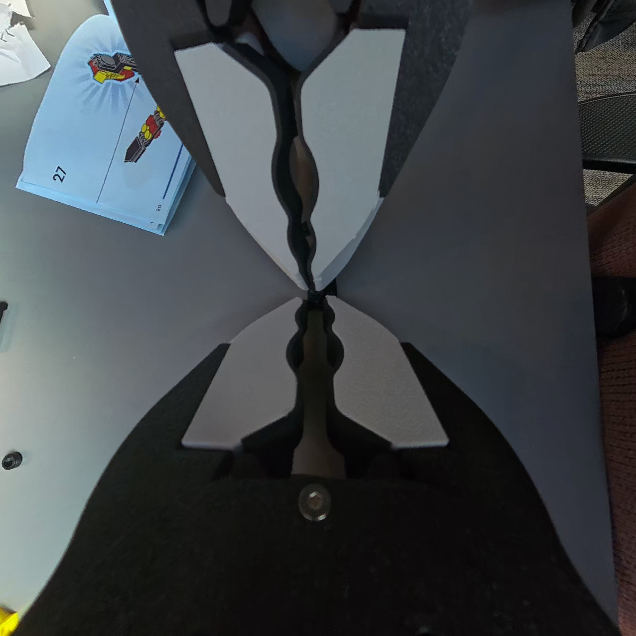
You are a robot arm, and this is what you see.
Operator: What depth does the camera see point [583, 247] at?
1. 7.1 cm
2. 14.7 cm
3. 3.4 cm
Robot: 2. 14.7 cm
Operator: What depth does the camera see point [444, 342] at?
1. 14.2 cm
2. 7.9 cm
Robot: 1. 14.2 cm
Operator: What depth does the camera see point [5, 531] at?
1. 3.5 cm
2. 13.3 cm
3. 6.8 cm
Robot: 2. 13.3 cm
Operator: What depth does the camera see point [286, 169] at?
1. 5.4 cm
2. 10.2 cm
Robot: 2. 10.2 cm
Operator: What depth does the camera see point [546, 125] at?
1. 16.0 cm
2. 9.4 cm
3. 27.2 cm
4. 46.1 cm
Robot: 1. 16.0 cm
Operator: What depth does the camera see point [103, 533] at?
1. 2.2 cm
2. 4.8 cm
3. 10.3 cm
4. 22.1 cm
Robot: 2. 4.8 cm
